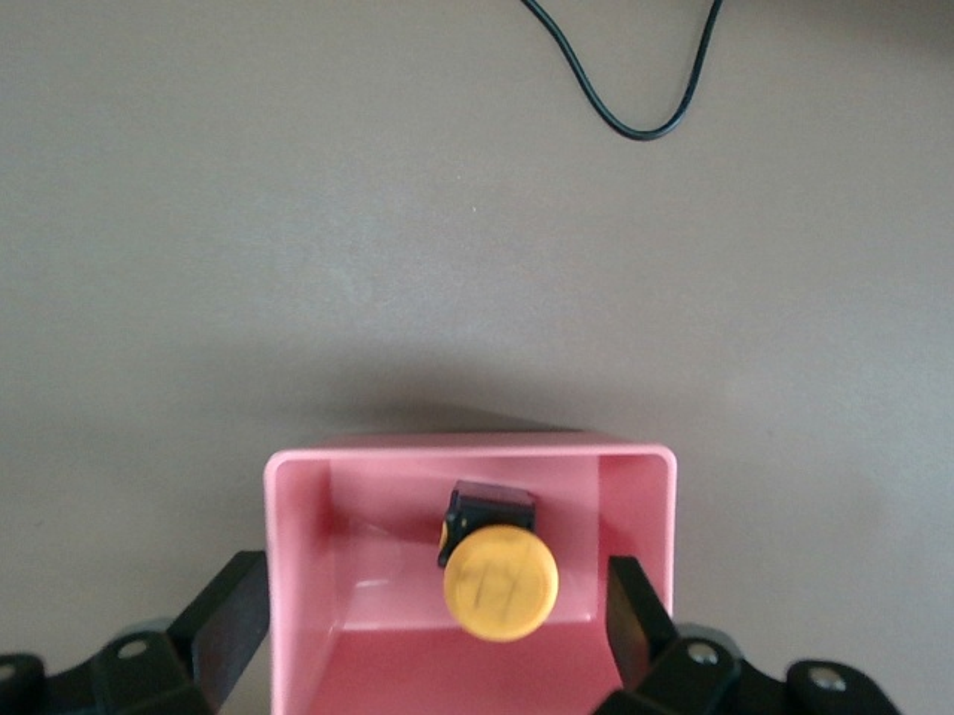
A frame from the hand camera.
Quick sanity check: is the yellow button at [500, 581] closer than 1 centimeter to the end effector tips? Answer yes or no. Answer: no
